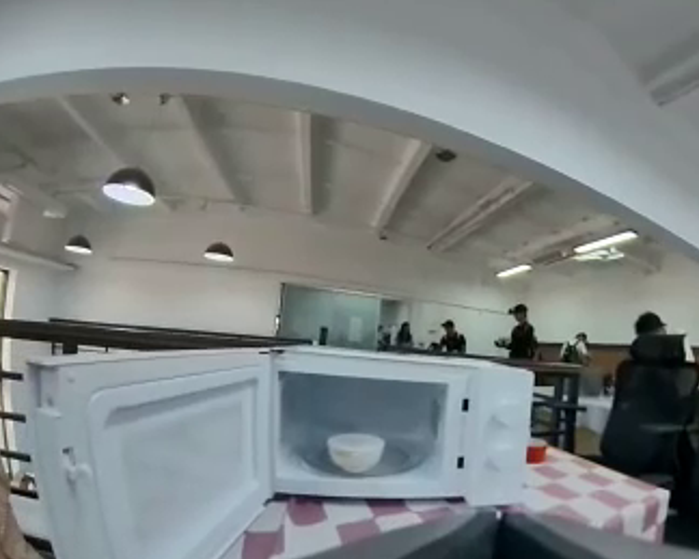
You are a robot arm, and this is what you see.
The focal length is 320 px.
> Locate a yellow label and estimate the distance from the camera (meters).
I can't spot any yellow label.
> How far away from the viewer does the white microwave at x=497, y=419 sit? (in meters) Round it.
That's 0.5 metres.
